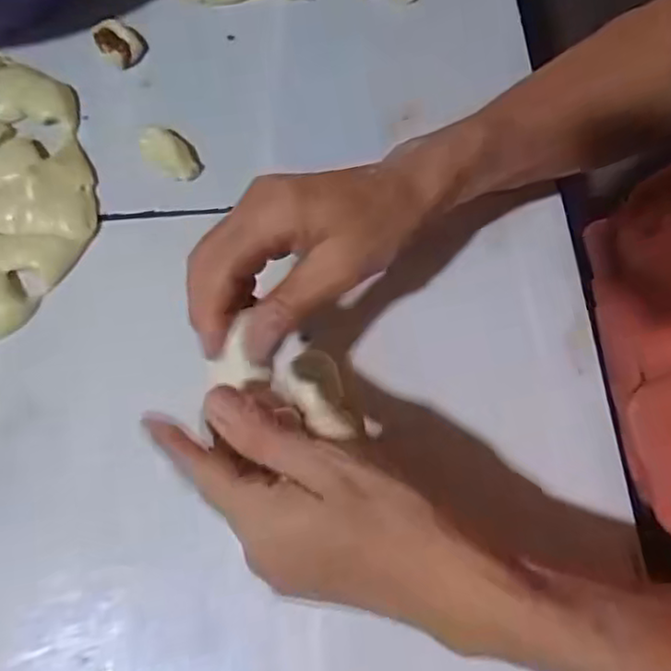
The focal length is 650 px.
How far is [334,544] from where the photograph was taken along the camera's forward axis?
25.9 centimetres

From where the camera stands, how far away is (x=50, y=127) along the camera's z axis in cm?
46.9

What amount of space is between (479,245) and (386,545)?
24.2cm

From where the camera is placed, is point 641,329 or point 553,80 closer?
point 553,80

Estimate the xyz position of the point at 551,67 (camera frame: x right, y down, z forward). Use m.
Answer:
(0.124, -0.155, 0.360)

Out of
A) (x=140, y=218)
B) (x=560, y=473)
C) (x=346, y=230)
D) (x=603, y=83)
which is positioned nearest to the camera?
(x=346, y=230)

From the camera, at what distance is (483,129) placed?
33.6cm

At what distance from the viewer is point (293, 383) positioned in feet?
1.284

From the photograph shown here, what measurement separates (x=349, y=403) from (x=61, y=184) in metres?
0.253

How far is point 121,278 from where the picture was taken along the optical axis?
479mm

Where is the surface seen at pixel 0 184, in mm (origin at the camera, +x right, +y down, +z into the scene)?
(-235, -108, 453)

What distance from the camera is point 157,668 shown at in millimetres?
707

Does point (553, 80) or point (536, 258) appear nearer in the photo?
point (553, 80)

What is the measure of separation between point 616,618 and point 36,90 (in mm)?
493

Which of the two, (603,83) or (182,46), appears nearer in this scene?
(603,83)

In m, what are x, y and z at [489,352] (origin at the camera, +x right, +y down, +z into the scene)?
(0.100, 0.009, 0.419)

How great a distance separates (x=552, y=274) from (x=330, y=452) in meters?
0.230

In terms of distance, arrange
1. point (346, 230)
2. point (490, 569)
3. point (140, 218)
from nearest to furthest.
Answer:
point (490, 569), point (346, 230), point (140, 218)

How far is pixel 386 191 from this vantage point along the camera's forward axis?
0.316 m

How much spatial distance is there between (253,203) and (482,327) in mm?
194

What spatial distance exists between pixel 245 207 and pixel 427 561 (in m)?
0.171

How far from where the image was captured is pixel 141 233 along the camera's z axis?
1.526ft

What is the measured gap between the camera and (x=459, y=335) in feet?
1.391
